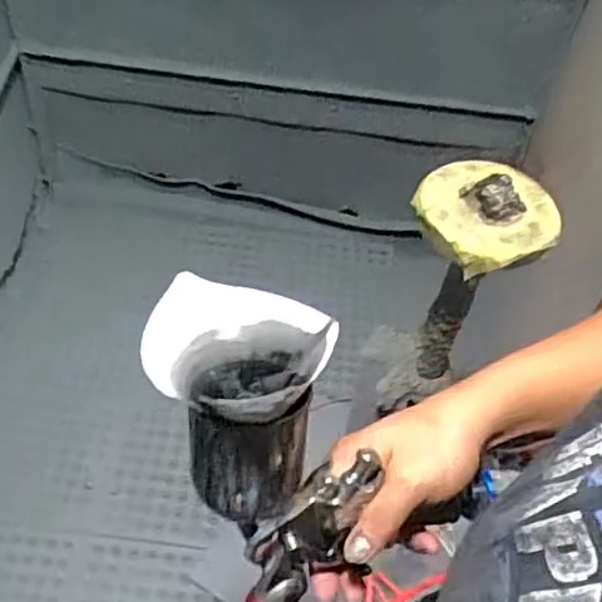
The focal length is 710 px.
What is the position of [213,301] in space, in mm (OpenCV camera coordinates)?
(-57, 0, 461)

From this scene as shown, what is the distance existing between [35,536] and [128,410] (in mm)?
329

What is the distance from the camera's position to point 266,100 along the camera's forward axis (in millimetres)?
1783

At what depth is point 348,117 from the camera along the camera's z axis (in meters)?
1.833

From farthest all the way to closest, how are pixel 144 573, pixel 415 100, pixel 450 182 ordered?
1. pixel 415 100
2. pixel 144 573
3. pixel 450 182

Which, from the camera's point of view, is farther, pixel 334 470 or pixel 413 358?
pixel 413 358

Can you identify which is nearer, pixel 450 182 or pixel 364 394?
pixel 450 182

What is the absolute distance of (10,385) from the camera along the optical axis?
1.605m

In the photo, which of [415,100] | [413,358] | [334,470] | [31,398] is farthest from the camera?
[415,100]

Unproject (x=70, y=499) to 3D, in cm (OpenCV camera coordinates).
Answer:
(-48.1, 41.6, 146.7)

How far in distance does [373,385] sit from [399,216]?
1239mm

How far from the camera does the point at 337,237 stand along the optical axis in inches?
83.78

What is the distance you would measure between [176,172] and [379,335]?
46.93 inches

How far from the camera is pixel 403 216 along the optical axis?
86.19 inches

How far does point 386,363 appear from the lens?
1030 mm

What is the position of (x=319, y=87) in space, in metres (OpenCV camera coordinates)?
(0.046, -0.545, 1.800)

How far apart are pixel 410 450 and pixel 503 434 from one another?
7.3cm

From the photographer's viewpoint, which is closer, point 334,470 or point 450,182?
point 334,470

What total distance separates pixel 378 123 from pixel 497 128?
0.376 m

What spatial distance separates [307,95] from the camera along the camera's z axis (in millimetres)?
1810

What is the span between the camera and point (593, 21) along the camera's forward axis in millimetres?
1322

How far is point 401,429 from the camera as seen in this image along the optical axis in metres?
0.454

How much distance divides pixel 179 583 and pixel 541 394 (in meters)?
1.105
